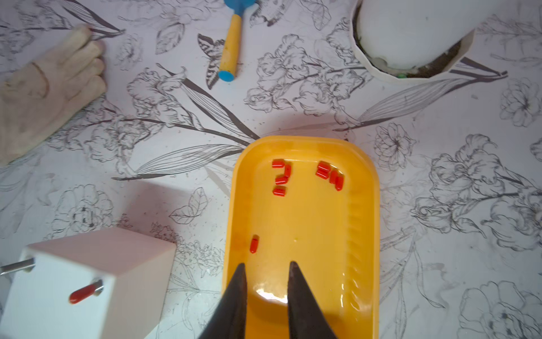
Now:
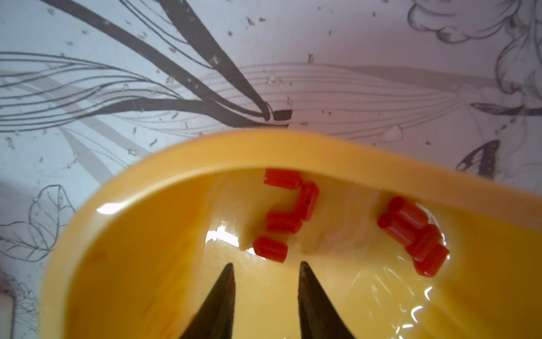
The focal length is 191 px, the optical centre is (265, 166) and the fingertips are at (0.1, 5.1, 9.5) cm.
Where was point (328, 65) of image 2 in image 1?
[285, 129]
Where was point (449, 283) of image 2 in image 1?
[348, 190]
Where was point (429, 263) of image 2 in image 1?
[337, 184]
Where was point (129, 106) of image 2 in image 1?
[226, 154]
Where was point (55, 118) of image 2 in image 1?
[202, 163]
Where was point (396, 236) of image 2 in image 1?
[322, 177]
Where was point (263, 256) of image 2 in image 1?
[277, 195]
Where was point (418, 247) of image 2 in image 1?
[332, 179]
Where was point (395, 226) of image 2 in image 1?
[319, 172]
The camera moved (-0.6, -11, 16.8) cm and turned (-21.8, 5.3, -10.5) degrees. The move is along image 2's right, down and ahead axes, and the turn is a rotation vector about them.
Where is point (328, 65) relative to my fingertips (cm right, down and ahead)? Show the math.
Match in image 1: (285, 129)
Lens distortion: small, but non-square pixels can throw off triangulation
Estimated depth ≈ 8.8 cm
Right of the camera ≈ 2.9 cm
Down from the camera ≈ -4.3 cm
Offset = (right, down, depth) - fingertips = (2.9, -4.3, 8.8) - (0.1, 5.1, 9.5) = (2.8, -9.4, -0.7) cm
Between the fingers? no
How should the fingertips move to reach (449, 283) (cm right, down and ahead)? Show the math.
Match in image 1: (348, 190)
Lens distortion: small
With the camera's turn undone = (348, 190) rotated by (21.8, -5.3, 10.5) degrees = (330, 130)
Shift in y = 130 - 283 = -153 px
Pixels from centre = 130 - 166 = -36 px
Depth = (focal length * move down - pixels from centre * move ahead) / shift = (191 * (-11) - (-36) * 16.8) / (-153) = (-2101 - (-604.8)) / (-153) = -1496.2 / (-153) = 9.8 cm
Right of the camera ≈ 9.5 cm
Down from the camera ≈ 5.6 cm
Offset = (right, down, depth) - fingertips = (9.5, 5.6, 9.8) - (0.1, 5.1, 9.5) = (9.4, 0.5, 0.3) cm
Between the fingers? no
